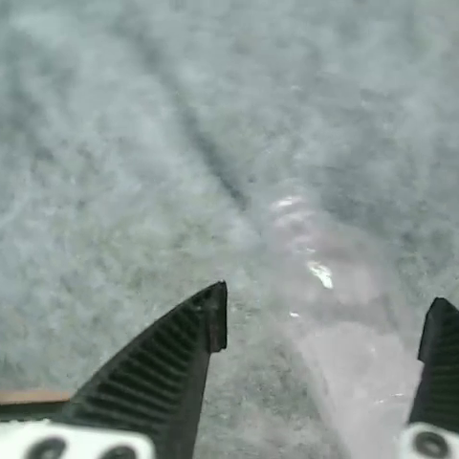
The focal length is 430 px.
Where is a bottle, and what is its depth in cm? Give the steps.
Pixel: (336, 315)
Edge pixels: (287, 345), (397, 291)
Span in the image = sqrt((397 - 287)^2 + (345 - 291)^2) = 123 px
Physical span ≈ 4.7 cm
Depth = focal length * physical span / span in the image = 430 * 4.7 / 123 = 16.4 cm
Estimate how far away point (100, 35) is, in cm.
12.1
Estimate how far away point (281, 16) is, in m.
0.118
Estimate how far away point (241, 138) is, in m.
0.133
